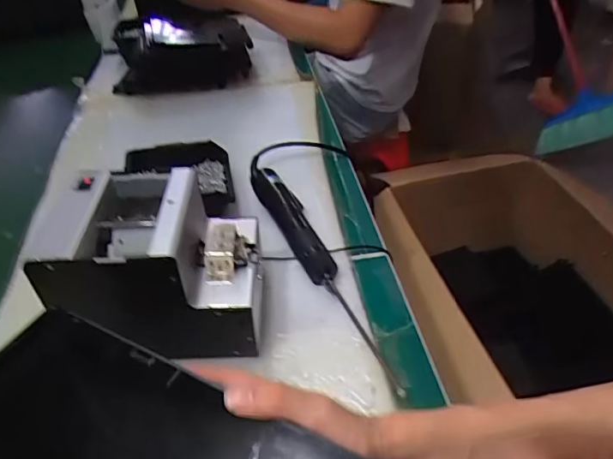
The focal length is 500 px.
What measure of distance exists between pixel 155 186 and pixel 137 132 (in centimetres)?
58.8

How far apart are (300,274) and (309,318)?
0.063m

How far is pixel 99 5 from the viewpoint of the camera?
1.050 metres

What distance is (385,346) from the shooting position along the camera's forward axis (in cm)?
49.2

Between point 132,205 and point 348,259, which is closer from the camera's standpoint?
point 132,205

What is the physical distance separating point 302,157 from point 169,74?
13.37 inches

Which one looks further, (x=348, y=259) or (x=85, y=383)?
(x=348, y=259)

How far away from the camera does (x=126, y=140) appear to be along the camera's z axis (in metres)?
1.028

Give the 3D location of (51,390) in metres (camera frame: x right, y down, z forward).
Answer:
(-0.190, 0.120, 0.366)

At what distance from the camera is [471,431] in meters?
0.322

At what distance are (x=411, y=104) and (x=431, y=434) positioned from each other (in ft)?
5.409

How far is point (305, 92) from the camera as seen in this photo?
3.007ft

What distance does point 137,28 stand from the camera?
1.045 metres

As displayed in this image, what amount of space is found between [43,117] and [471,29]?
1.420m

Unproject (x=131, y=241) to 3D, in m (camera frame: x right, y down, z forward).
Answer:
(-0.158, 0.011, 0.445)

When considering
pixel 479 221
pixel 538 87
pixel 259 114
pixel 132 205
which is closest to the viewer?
pixel 132 205

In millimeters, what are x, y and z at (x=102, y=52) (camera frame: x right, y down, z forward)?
(-448, -389, 1077)

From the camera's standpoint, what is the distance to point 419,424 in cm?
31.8

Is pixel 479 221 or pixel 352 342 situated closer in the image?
pixel 352 342

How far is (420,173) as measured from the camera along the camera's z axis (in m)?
1.282

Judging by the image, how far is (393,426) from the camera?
31.4 centimetres

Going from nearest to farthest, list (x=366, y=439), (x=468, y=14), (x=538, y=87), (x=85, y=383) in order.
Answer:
(x=366, y=439) < (x=85, y=383) < (x=468, y=14) < (x=538, y=87)

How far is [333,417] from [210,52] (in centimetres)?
73.4
